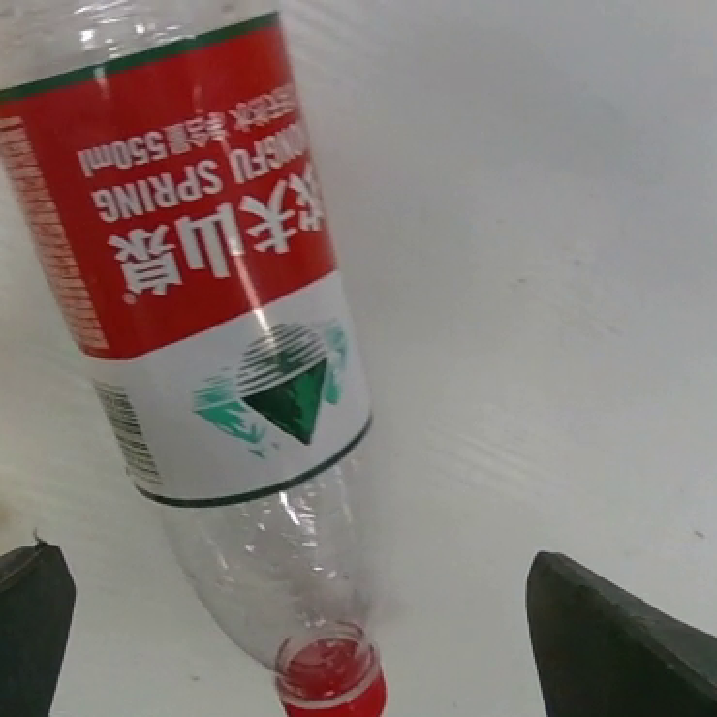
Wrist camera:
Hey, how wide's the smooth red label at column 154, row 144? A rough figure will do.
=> Around 57 mm.
